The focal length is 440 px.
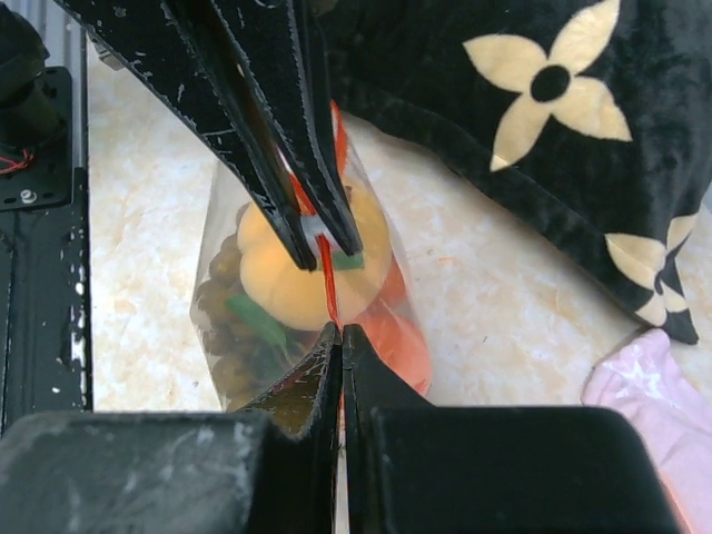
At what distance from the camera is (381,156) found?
1.696ft

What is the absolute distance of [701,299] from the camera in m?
0.474

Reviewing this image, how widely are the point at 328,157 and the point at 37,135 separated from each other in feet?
1.586

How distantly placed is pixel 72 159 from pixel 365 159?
0.324 m

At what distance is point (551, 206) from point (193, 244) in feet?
1.184

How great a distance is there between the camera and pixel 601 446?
33mm

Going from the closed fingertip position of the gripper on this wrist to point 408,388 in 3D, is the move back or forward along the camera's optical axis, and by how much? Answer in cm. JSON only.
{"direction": "back", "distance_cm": 6.0}

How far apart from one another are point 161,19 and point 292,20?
2.6cm

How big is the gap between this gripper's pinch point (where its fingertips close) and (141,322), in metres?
0.325

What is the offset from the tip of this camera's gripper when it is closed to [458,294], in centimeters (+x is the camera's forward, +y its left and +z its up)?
(30.0, -11.0, -0.4)

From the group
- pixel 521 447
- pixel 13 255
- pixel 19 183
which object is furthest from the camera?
pixel 19 183

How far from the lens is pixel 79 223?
442 mm

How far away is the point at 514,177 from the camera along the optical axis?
43.2 cm

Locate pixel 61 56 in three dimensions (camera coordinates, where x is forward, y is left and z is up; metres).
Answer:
(0.538, 0.367, 0.268)

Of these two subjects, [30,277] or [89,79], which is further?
[89,79]

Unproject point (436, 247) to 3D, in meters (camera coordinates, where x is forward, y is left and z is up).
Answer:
(0.470, -0.087, 0.025)

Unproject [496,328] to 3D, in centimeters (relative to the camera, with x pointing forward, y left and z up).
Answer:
(43.6, -14.1, -5.8)

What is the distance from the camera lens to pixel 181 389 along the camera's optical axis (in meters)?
0.383

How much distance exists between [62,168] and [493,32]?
45.4 cm

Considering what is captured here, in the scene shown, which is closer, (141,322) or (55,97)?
(141,322)

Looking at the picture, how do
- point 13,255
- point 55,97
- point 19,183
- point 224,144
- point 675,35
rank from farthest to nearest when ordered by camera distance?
point 55,97
point 19,183
point 13,255
point 675,35
point 224,144

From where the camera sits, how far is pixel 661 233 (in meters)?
0.389

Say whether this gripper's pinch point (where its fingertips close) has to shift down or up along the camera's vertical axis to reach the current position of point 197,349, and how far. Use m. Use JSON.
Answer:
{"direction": "down", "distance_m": 0.053}

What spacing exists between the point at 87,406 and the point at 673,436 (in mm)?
495

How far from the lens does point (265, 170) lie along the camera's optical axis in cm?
11.5

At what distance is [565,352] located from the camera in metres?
0.432

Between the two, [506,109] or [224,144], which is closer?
[224,144]
